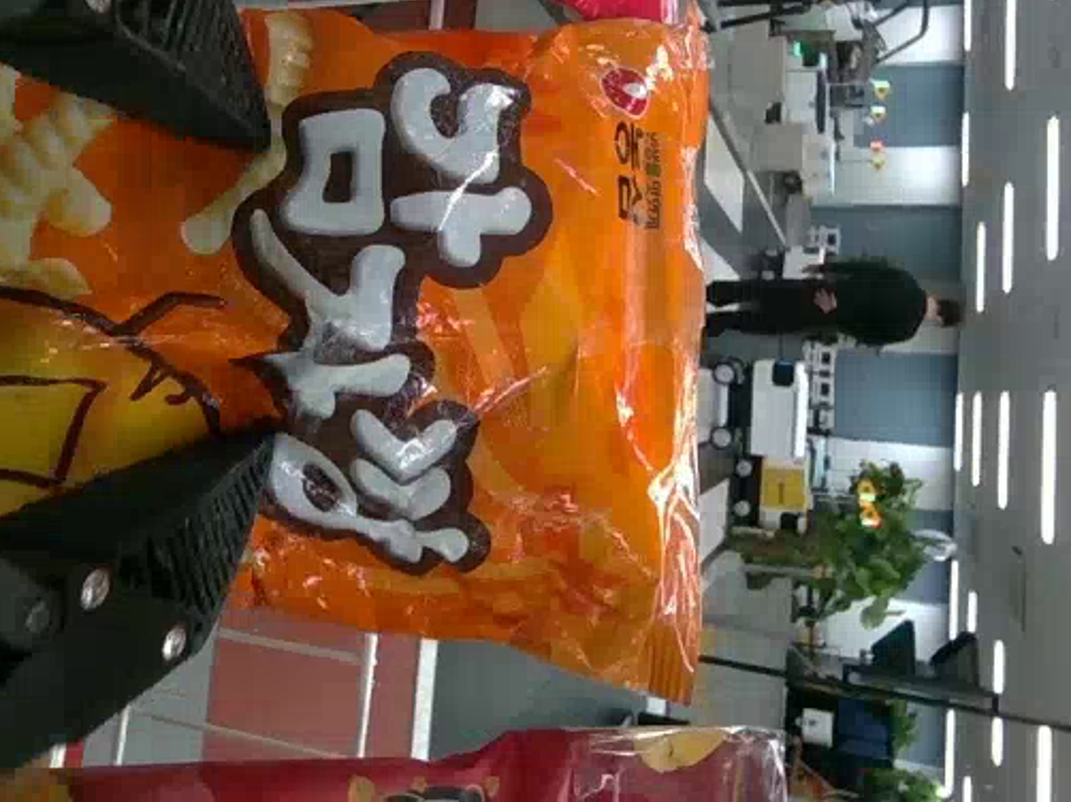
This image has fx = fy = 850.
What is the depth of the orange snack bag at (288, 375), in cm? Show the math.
Physical size ≈ 12.4 cm
Endpoints: (285, 608), (293, 13)
Apparent size = √((293 − 285)² + (608 − 13)²) = 595 px
Distance = focal length × physical size / apparent size = 850 × 12.4 / 595 = 17.7 cm
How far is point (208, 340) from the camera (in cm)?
16.1
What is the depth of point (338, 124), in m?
0.17
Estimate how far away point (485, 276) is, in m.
0.16
